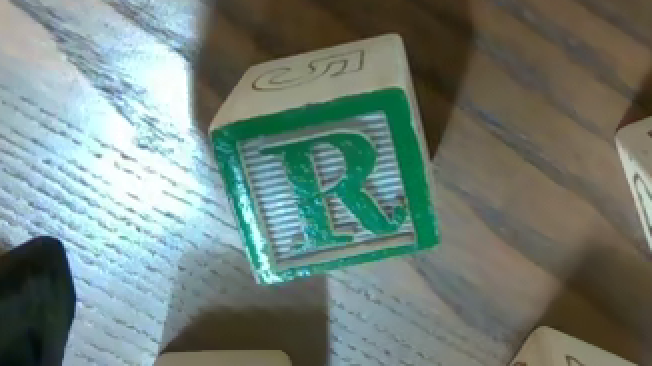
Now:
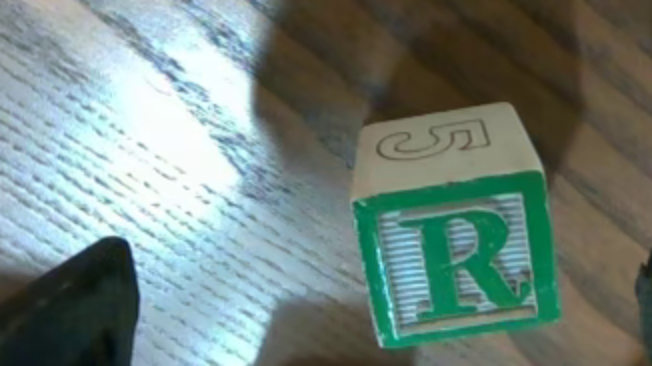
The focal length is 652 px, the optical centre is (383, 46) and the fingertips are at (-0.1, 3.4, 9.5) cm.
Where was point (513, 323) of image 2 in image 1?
[391, 250]
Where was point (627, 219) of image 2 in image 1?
[531, 149]
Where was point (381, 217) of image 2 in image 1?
[243, 146]
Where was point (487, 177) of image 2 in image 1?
[346, 96]
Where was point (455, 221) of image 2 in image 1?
[320, 146]
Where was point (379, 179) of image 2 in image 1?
[242, 107]
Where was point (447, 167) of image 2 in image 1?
[311, 91]
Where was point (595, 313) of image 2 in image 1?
[508, 249]
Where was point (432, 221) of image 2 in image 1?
[295, 147]
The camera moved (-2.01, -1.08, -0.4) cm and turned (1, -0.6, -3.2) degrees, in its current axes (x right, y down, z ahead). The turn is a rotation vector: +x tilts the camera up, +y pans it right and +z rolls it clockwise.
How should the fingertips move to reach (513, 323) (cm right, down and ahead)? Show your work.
Same point in image 1: (391, 250)
Lens distortion: small
Corrected for the turn = (391, 250) rotated by (-1, 0.6, 3.2) degrees = (386, 263)
Parallax in x = 386 − 513 = -127 px
Pixels from centre = 386 − 383 = 3 px
Depth = (focal length × move right − pixels from centre × move ahead) / parallax = (652 × (-2.01) − 3 × (-0.4)) / (-127) = (-1310.52 − (-1.2)) / (-127) = -1309.32 / (-127) = 10.3 cm
Right of the camera = (x − centre x) × depth / focal length = (513 − 383) × 10.3 / 652 = 2.1 cm
Down from the camera = (y − centre y) × depth / focal length = (323 − 46) × 10.3 / 652 = 4.4 cm
Offset = (right, down, depth) − fingertips = (2.1, 4.4, 10.3) − (-0.1, 3.4, 9.5) = (2.2, 1.0, 0.8) cm
If I closed now, would that point be between the fingertips? maybe
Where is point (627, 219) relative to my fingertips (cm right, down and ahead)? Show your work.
Same point in image 1: (531, 149)
Lens distortion: small
Corrected for the turn = (531, 149) rotated by (-1, 0.6, 3.2) degrees = (532, 169)
Parallax in x = 532 − 627 = -95 px
Pixels from centre = 532 − 383 = 149 px
Depth = (focal length × move right − pixels from centre × move ahead) / parallax = (652 × (-2.01) − 149 × (-0.4)) / (-95) = (-1310.52 − (-59.6)) / (-95) = -1250.92 / (-95) = 13.2 cm
Right of the camera = (x − centre x) × depth / focal length = (627 − 383) × 13.2 / 652 = 4.9 cm
Down from the camera = (y − centre y) × depth / focal length = (219 − 46) × 13.2 / 652 = 3.5 cm
Offset = (right, down, depth) − fingertips = (4.9, 3.5, 13.2) − (-0.1, 3.4, 9.5) = (5.0, 0.1, 3.7) cm
If I closed now, would that point be between the fingertips? no
